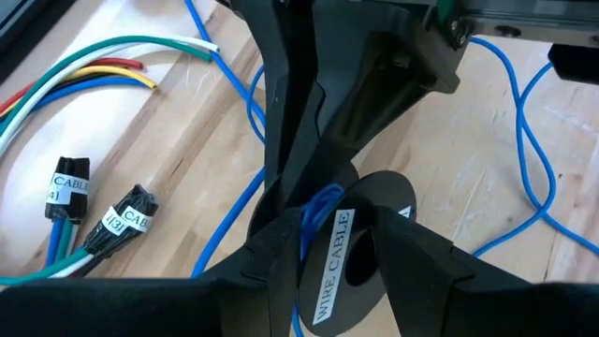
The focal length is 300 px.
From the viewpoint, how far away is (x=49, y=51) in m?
0.256

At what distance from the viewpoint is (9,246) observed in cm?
19.7

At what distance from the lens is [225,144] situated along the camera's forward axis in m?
0.196

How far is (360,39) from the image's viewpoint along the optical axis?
0.265 feet

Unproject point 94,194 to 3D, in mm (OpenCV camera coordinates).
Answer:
(-138, 15, 200)

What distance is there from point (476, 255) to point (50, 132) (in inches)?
11.61

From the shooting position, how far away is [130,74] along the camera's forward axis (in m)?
0.219

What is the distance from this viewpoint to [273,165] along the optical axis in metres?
0.117

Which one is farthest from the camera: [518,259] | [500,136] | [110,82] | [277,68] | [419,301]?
[110,82]

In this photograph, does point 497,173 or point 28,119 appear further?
point 28,119

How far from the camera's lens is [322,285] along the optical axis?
104mm

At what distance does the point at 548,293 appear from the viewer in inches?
1.41

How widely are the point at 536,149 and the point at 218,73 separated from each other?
202 mm

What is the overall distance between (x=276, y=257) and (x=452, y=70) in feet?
0.259

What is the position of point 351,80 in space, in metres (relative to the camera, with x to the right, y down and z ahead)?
(0.015, -0.027, 0.090)

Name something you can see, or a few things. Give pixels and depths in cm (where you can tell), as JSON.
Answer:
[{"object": "small black round puck", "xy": [382, 198], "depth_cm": 11.3}, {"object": "blue cord", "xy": [323, 204]}]

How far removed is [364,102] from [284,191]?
0.141 ft

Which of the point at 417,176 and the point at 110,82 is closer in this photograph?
the point at 417,176
